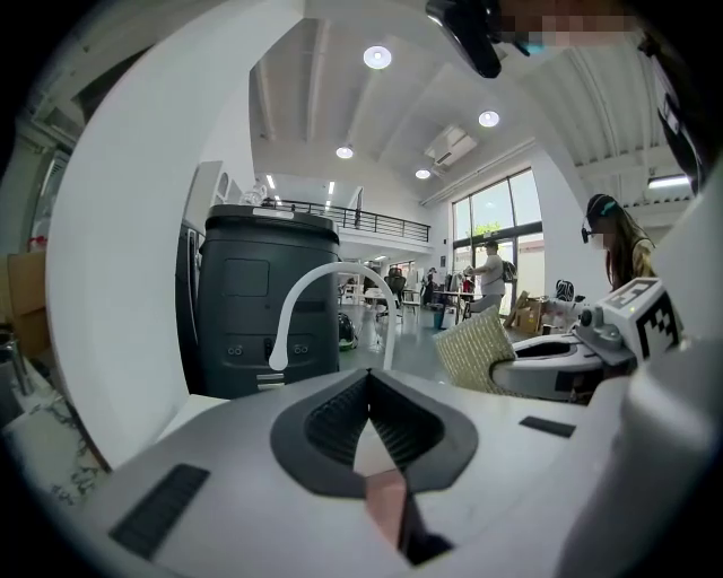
### What distance separates pixel [259, 226] from the camera in metres? A rough figure will do.
~0.5 m

### Need depth of pixel [443, 150] from the camera. Measure in metres. A rough figure will do.
~3.8 m

### Can you estimate how far pixel [511, 379] is from pixel [476, 163] in metres? A rough figure will do.
~5.7 m

### Depth ordering question: pixel [476, 163] in front of pixel [315, 143] relative to the camera?
yes

### the depth at pixel [446, 195] in metres? A rough figure will do.
~5.1 m

### How far does the camera sit from pixel [438, 264] in metres? A rough figure will do.
~5.8 m

### In the actual world, pixel [438, 264] is how far from pixel [259, 226] in metres? A rough figure will do.
~6.1 m

### Give the 3D distance separating pixel [315, 143] and pixel [443, 150]. Measure in metres. A rough figure will do.
~3.8 m

